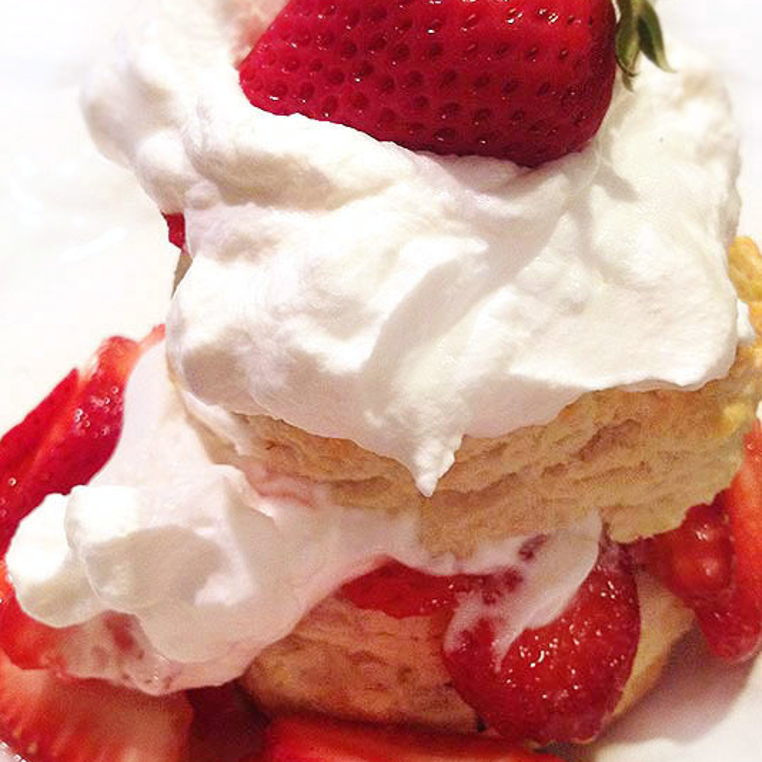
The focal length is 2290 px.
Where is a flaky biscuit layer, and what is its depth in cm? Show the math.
Position in the image: (414, 664)
Edges: (243, 681), (688, 625)
Apparent size = sqrt((688 - 243)^2 + (681 - 625)^2) = 449 px
True size: about 5.9 cm
Distance = focal length * true size / apparent size = 2290 * 5.9 / 449 = 30.1 cm
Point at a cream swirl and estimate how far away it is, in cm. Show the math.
Position in the image: (401, 226)
Edges: (139, 9), (698, 385)
Apparent size = sqrt((698 - 139)^2 + (385 - 9)^2) = 674 px
True size: about 7.7 cm
Distance = focal length * true size / apparent size = 2290 * 7.7 / 674 = 26.2 cm
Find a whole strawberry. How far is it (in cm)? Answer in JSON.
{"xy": [475, 2], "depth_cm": 25.1}
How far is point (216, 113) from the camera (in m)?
0.266
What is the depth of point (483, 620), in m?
0.291
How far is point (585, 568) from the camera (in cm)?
29.2
